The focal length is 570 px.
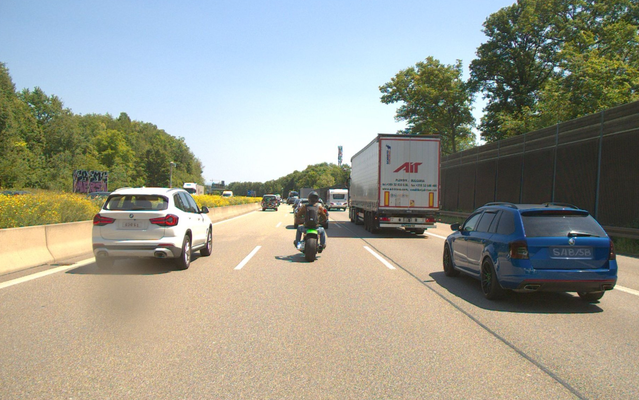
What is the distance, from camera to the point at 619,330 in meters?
6.83

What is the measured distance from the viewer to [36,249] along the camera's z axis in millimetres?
12391

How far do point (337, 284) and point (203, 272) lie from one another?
10.4ft

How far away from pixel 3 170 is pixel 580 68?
191 feet

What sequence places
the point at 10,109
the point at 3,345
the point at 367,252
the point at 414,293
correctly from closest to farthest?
the point at 3,345 < the point at 414,293 < the point at 367,252 < the point at 10,109

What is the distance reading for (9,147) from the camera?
6323 centimetres

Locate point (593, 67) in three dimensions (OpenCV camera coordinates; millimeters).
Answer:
(22884, -10529, 46941)

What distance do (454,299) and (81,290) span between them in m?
6.03

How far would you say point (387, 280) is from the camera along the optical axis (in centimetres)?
1088

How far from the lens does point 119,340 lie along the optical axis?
20.2 ft

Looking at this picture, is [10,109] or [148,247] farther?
[10,109]

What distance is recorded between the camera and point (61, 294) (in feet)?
29.4

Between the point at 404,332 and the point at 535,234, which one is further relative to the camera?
the point at 535,234

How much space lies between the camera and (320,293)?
922cm

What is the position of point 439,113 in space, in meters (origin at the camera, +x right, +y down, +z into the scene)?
(16.20, -11.07, 76.40)

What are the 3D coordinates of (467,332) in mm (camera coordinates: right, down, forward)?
(1704, 1463, 6540)

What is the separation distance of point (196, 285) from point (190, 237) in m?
2.38

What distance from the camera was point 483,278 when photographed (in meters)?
9.17

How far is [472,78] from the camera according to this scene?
241ft

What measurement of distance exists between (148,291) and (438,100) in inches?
2735

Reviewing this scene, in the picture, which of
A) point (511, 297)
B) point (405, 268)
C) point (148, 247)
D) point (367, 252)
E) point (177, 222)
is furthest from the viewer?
point (367, 252)

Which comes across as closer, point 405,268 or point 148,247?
point 148,247

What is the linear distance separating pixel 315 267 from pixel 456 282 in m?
3.33
